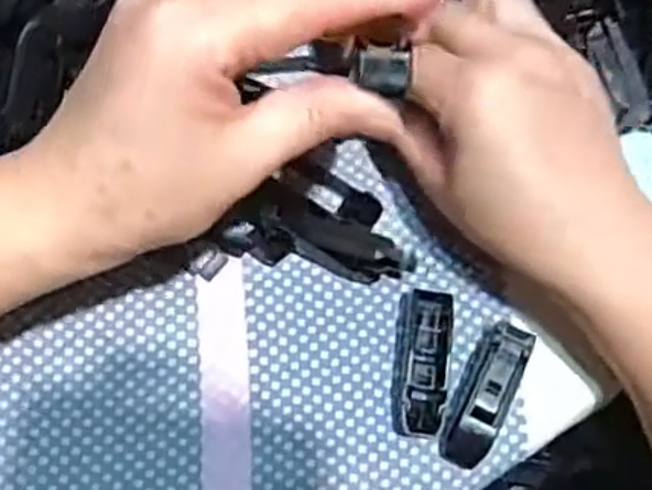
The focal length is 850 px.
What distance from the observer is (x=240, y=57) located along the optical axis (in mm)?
222

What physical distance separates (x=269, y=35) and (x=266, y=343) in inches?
5.74

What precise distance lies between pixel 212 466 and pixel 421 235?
12.6cm

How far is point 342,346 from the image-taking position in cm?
33.7

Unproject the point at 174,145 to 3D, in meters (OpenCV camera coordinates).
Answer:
(-0.041, -0.027, 0.228)

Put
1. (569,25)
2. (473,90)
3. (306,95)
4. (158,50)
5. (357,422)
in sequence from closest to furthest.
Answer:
(158,50)
(306,95)
(473,90)
(357,422)
(569,25)

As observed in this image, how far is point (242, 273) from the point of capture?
1.120ft

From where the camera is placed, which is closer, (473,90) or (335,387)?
(473,90)

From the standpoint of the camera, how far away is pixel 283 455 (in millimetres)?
320

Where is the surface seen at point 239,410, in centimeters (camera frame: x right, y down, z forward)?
(-3.3, 6.3, 32.3)

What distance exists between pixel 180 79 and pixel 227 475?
16.0 centimetres

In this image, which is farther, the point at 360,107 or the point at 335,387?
the point at 335,387

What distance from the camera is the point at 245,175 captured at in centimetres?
24.2

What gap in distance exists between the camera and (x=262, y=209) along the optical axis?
35.2 centimetres

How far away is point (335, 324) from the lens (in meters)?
0.34

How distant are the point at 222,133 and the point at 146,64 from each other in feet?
0.09

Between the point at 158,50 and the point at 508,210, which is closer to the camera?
the point at 158,50

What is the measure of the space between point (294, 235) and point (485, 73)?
10.1cm

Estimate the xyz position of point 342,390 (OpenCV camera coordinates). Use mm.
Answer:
(6, 56, 332)

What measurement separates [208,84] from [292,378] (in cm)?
14.5

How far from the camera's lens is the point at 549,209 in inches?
11.41

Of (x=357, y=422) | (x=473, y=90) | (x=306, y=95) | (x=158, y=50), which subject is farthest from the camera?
(x=357, y=422)

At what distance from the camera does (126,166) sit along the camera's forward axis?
226 millimetres
